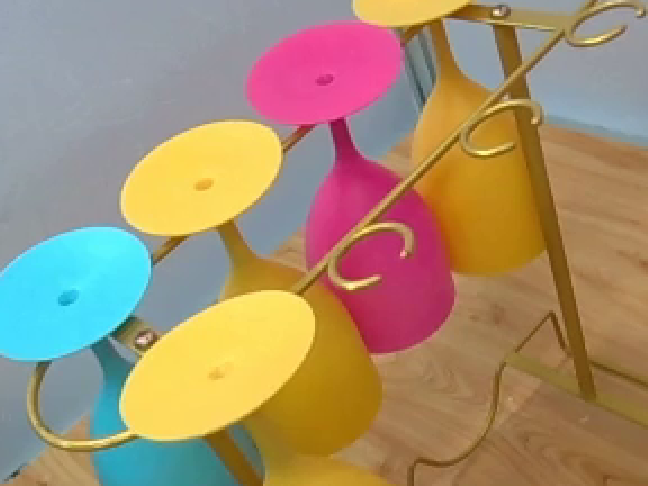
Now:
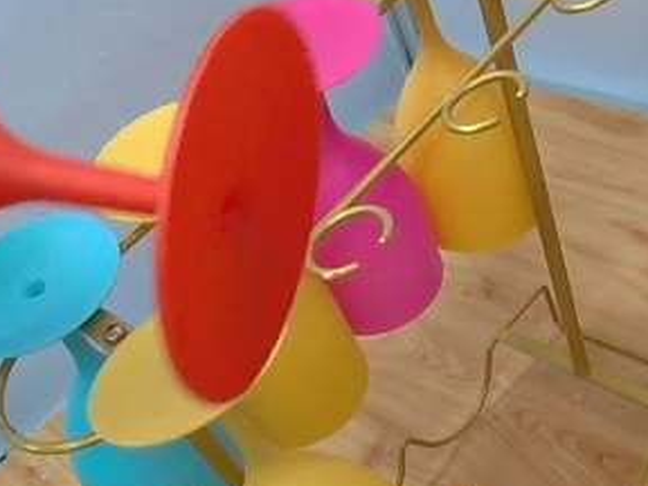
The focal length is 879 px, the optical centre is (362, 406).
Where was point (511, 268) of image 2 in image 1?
[519, 295]
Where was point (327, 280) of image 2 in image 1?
[348, 293]
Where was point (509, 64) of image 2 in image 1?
[523, 94]
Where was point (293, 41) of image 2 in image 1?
moved
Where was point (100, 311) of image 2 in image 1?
[131, 319]
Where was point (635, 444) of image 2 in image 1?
[639, 466]
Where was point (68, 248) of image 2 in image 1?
[101, 259]
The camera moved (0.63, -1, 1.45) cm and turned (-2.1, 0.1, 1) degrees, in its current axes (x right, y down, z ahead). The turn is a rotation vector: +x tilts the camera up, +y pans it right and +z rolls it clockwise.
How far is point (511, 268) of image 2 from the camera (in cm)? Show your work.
In image 1: (519, 295)
Lens distortion: small
Without the rotation = (519, 295) rotated by (2.1, -0.1, -1) degrees = (516, 259)
Shift in y = 259 - 268 = -9 px, too small to triangulate
Depth ≈ 74.8 cm
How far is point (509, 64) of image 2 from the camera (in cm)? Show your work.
In image 1: (523, 94)
Lens distortion: small
Without the rotation = (523, 94) rotated by (2.1, -0.1, -1) degrees = (518, 55)
Shift in x = 518 - 509 = 9 px, too small to triangulate
Depth ≈ 41.3 cm
